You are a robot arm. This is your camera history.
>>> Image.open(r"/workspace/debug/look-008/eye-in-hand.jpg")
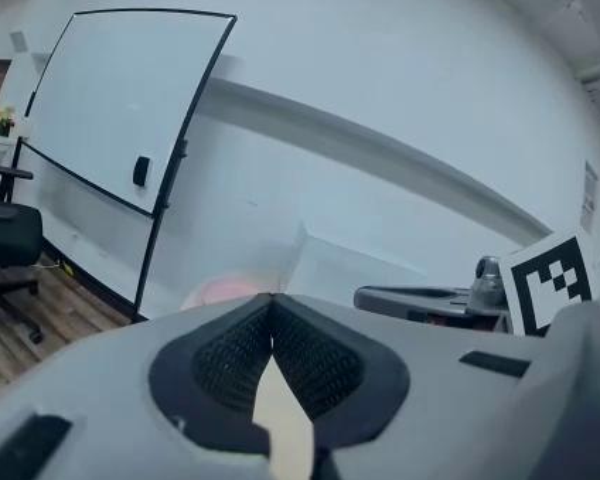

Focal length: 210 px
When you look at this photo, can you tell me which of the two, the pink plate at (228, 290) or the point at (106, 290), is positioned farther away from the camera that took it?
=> The point at (106, 290)
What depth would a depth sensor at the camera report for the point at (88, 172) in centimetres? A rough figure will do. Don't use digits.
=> Sixty-three centimetres
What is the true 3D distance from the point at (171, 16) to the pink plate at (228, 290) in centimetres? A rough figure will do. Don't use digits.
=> One hundred eighteen centimetres
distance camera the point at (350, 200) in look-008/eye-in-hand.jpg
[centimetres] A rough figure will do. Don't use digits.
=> One hundred four centimetres
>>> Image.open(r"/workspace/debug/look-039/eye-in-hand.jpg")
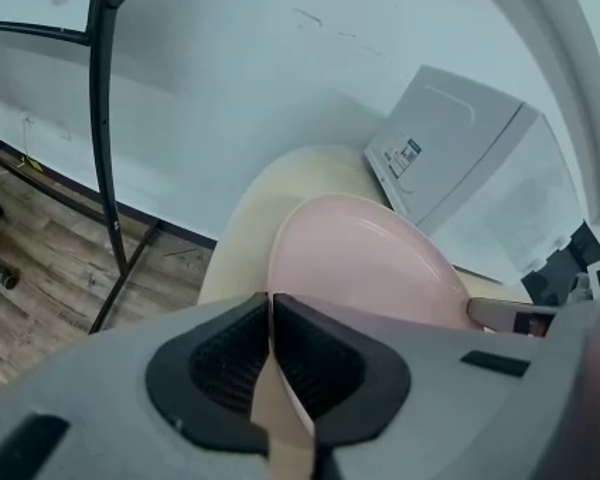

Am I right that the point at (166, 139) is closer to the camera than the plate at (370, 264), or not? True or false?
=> False
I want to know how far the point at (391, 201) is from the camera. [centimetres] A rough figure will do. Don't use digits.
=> Thirty-six centimetres
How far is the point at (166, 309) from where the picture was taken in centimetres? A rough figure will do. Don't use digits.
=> Seventy-three centimetres
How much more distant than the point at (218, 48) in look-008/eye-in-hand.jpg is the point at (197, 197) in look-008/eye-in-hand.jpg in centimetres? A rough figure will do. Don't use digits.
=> Forty-two centimetres
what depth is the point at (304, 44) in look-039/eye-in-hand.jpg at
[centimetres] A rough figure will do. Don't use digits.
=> Thirty-seven centimetres
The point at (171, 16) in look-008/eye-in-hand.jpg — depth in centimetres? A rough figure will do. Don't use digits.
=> Fifty centimetres
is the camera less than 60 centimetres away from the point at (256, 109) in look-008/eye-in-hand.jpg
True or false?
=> False
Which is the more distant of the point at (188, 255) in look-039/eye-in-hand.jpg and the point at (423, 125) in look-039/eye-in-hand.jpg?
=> The point at (188, 255) in look-039/eye-in-hand.jpg
